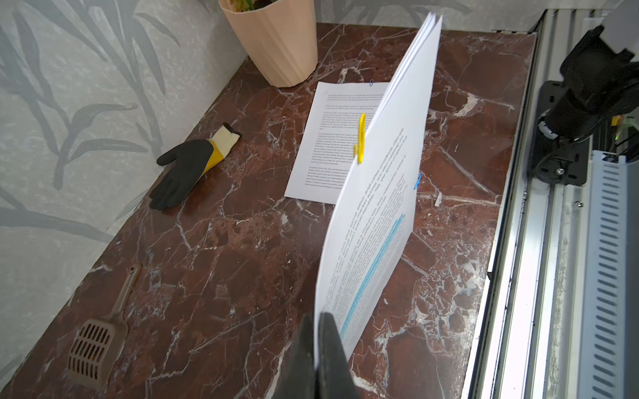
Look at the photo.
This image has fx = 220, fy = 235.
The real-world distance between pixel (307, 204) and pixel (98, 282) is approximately 0.473 metres.
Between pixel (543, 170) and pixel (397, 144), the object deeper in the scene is pixel (543, 170).
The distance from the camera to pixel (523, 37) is 0.487 metres.
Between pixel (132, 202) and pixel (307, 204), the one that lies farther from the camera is pixel (132, 202).
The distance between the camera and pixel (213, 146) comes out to 0.529 metres.
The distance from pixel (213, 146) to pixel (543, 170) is 0.638 metres.
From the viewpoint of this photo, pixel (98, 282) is 0.475 metres away.
